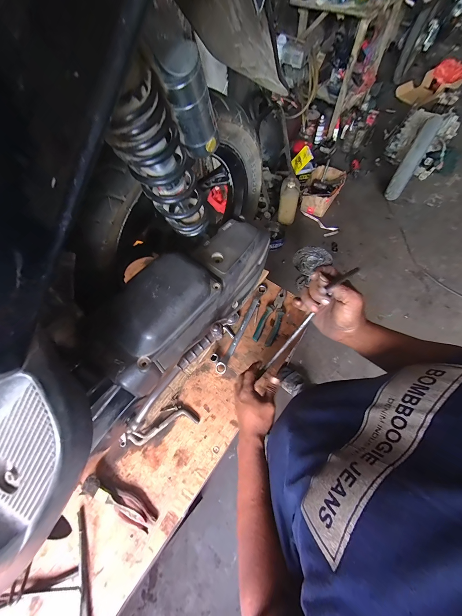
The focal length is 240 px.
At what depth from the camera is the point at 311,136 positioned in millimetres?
2114

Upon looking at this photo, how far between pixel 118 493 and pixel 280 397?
850 mm

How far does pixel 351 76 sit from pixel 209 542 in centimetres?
305.2

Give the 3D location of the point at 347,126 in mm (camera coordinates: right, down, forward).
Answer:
(984, -1541, 2032)

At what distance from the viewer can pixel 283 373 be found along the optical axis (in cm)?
126.0

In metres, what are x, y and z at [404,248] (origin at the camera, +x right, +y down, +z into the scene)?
(1.164, -0.397, 1.607)

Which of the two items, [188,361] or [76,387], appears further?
[188,361]

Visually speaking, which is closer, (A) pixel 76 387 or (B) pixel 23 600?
(A) pixel 76 387

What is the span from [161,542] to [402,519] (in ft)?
1.779

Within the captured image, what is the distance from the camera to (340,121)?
2046 millimetres

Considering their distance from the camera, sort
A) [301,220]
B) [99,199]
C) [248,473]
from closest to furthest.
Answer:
[99,199] → [248,473] → [301,220]

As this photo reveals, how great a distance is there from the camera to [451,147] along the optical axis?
5.975 ft

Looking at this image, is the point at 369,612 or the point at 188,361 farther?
the point at 188,361

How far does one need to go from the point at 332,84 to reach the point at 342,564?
264.0 centimetres

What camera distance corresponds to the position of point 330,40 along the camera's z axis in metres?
1.697

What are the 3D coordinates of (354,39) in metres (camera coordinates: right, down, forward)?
(0.816, -1.779, 1.585)

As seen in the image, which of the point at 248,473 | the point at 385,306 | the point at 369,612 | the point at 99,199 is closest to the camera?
the point at 369,612

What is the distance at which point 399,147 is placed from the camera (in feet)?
5.227

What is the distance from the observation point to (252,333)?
671 mm

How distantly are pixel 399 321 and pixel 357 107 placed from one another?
6.224ft

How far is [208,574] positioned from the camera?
0.982m

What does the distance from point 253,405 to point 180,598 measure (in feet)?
3.707

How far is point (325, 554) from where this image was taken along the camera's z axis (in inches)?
7.38
